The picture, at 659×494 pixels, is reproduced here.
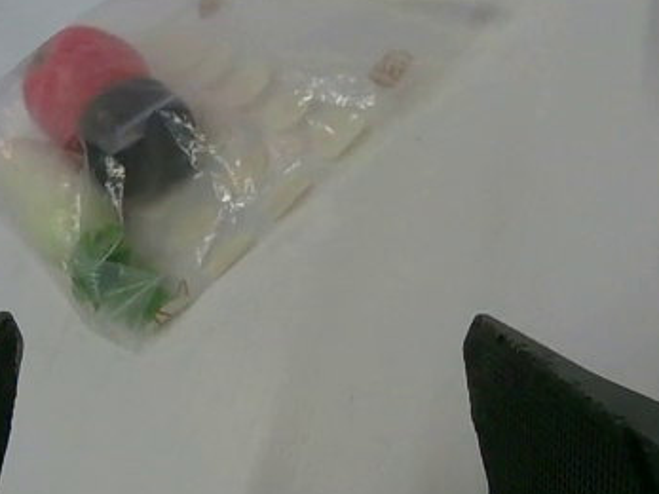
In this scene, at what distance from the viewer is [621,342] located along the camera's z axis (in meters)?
0.274

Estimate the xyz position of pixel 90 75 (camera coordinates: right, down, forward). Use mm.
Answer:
(-145, -104, 443)

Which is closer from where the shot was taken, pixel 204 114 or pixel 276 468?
pixel 276 468

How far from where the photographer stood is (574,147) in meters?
0.337

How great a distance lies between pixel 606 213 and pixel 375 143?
0.407 feet

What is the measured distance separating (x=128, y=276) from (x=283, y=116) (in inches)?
5.12

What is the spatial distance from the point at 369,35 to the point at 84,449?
11.09 inches

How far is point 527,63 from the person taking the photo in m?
0.380

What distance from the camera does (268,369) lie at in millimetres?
328

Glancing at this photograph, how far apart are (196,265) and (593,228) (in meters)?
0.192

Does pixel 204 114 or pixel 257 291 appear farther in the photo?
pixel 204 114

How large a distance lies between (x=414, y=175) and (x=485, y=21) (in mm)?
106

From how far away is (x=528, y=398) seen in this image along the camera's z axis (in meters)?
0.126

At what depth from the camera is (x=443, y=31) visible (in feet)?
1.386

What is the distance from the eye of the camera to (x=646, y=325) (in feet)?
0.900

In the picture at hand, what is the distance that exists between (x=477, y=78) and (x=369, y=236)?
0.335ft

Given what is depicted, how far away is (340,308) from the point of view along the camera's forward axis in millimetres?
333

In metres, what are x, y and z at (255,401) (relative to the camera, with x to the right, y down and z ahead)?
(-0.033, 0.068, 0.320)

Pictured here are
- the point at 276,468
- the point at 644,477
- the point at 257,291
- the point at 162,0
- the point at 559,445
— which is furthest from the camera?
the point at 162,0

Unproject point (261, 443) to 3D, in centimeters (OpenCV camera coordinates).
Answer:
(-2.9, 8.2, 30.6)

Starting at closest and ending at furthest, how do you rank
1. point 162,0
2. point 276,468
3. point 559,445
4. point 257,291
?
point 559,445, point 276,468, point 257,291, point 162,0

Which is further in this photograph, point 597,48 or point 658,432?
point 597,48

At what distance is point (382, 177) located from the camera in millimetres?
372
